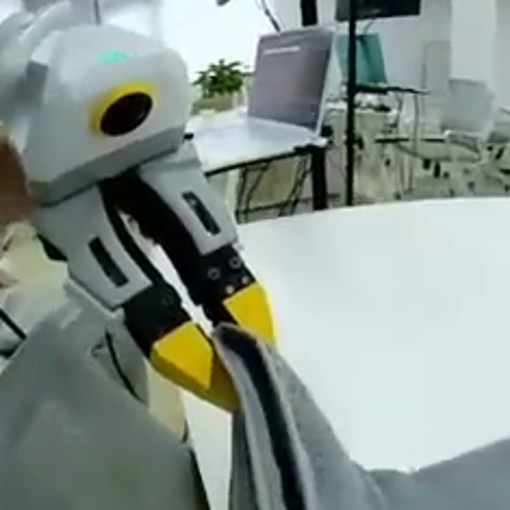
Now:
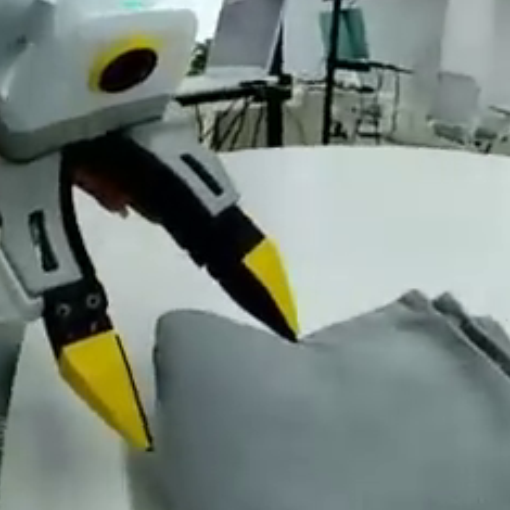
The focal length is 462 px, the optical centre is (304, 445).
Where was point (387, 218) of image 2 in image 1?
[449, 307]
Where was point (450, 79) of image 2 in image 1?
[461, 85]
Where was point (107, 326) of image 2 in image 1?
moved
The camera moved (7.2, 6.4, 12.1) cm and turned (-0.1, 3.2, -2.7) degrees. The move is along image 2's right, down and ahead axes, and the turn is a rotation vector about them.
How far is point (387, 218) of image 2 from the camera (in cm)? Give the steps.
In image 1: (449, 307)
Lens distortion: too large to triangulate
Depth by eye ≈ 41.2 cm
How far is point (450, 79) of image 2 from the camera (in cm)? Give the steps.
In image 1: (461, 85)
Lens distortion: too large to triangulate
Depth by eye ≈ 248.7 cm
